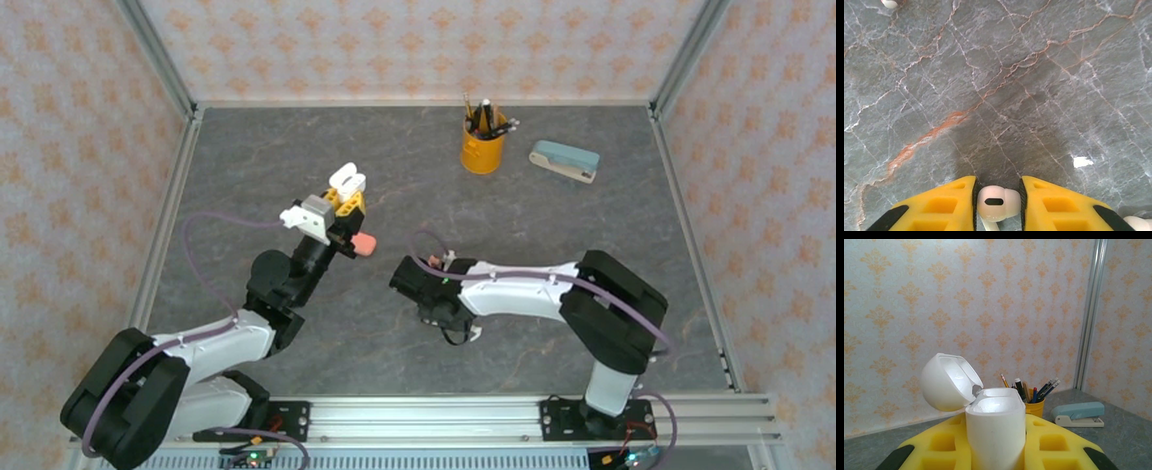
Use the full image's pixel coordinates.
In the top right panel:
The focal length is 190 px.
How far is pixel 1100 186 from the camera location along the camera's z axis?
0.089 meters

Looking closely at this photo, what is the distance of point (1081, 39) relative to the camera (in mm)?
78

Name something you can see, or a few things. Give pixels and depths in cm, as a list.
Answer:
- white earbud (997,202): 8.6 cm

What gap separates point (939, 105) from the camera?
90mm

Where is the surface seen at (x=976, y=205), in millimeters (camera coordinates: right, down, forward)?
(-11, 43, 88)

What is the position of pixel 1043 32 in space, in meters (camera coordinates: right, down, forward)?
(0.019, -0.034, 0.080)

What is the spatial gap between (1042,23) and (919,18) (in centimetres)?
5.4

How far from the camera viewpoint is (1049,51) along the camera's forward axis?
0.081 meters

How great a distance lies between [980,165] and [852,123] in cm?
7.0

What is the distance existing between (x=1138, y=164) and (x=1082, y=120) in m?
0.034

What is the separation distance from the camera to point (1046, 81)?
83mm

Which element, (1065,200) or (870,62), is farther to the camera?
(870,62)

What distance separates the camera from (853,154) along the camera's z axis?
0.327ft

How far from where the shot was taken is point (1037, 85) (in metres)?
0.084

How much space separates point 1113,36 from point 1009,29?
0.043 m

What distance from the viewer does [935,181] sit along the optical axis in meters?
0.098

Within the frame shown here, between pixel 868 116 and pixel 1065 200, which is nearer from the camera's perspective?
pixel 1065 200
